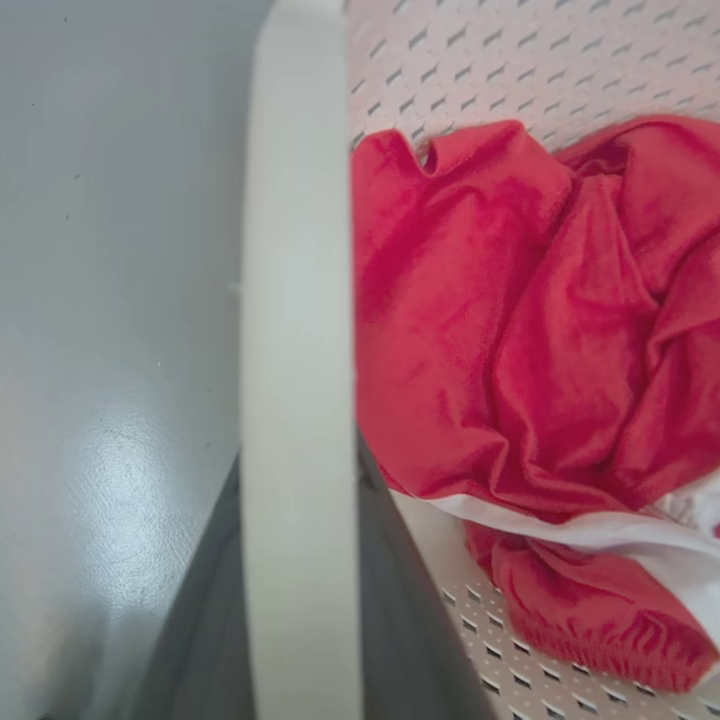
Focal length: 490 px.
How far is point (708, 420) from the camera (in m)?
0.154
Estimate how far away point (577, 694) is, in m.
0.158
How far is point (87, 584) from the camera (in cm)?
20.5
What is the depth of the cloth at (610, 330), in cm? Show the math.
True size ≈ 19.2 cm
Opposite edges: (606, 130), (617, 673)
Size in pixels = sqrt((617 - 606)^2 + (673 - 130)^2) = 543 px
Depth = focal length * true size / size in pixels = 490 * 19.2 / 543 = 17.3 cm
